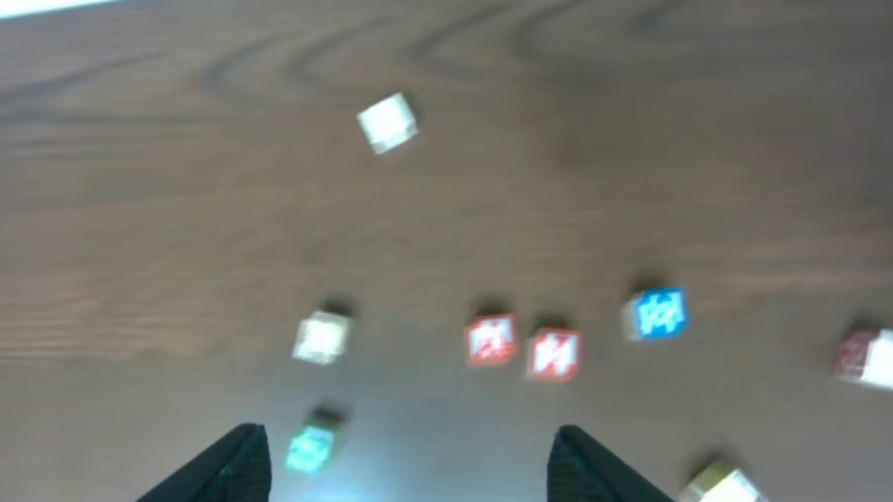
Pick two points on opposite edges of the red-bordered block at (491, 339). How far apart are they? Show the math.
True size ≈ 3.7 cm
Opposite edges: (489, 317), (494, 365)
Apparent size = √((494 - 489)² + (365 - 317)²) = 48 px
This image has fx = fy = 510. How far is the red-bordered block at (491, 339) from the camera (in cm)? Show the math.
Depth = focal length × true size / apparent size = 510 × 3.7 / 48 = 39.3 cm
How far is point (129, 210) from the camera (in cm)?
47.3
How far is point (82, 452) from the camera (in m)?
0.446
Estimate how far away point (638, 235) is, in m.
0.418
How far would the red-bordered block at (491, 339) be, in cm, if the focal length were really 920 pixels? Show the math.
Depth = focal length × true size / apparent size = 920 × 3.7 / 48 = 70.9 cm
